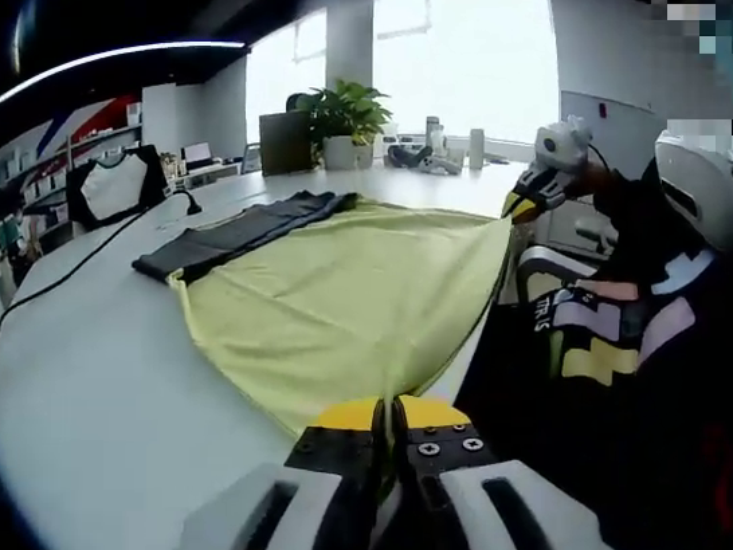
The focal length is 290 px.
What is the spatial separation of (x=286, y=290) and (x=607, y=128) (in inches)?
87.68

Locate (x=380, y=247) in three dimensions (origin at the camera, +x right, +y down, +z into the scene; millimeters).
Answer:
(14, -28, 281)

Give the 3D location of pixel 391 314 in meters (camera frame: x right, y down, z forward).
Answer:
(0.016, 0.026, 0.183)

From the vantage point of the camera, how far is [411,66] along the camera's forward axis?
2099 mm

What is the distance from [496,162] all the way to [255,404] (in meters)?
1.67

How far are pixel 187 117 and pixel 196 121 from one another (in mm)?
232

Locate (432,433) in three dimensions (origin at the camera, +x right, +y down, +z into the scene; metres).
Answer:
(0.020, 0.050, 0.076)

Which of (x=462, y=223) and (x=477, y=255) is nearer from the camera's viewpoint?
(x=477, y=255)

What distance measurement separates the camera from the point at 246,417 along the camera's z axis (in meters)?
0.12

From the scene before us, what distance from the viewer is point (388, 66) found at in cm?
220.7

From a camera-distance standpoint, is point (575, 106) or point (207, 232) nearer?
point (207, 232)

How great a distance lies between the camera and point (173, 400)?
11.9 cm

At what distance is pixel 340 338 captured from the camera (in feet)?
0.54

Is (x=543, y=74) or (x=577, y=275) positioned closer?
(x=577, y=275)

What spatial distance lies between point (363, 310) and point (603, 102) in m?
2.24

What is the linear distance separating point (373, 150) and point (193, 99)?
520.3 centimetres

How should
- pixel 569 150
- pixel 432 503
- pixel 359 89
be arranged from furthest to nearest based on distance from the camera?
1. pixel 359 89
2. pixel 569 150
3. pixel 432 503

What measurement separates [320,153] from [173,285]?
0.97 meters

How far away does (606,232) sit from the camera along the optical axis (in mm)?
1035

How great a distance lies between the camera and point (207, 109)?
4.02 m

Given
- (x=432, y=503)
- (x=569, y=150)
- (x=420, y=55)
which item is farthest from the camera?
(x=420, y=55)

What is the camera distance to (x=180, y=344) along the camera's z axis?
0.16 m

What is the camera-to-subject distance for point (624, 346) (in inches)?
5.13
